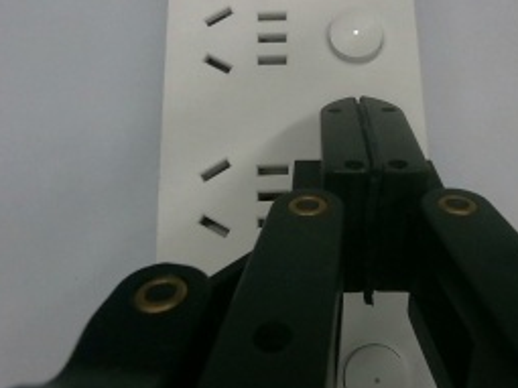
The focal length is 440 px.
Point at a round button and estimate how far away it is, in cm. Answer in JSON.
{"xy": [356, 33], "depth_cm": 11.9}
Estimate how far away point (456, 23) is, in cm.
15.5
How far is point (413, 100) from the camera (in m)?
0.117
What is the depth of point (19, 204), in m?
0.138
